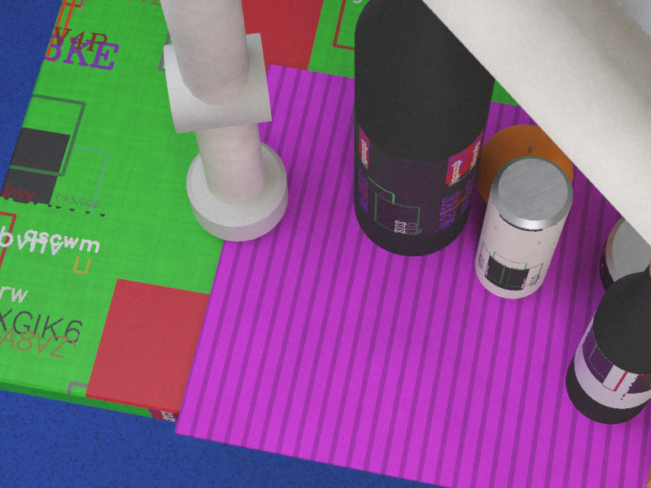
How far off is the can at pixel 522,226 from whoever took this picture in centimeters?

83.7

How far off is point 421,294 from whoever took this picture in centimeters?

95.9

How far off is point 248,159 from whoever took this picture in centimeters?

89.7

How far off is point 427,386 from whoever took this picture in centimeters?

93.1

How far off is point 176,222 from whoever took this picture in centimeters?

99.0

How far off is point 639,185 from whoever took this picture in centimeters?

39.8

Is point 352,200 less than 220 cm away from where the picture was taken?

Yes

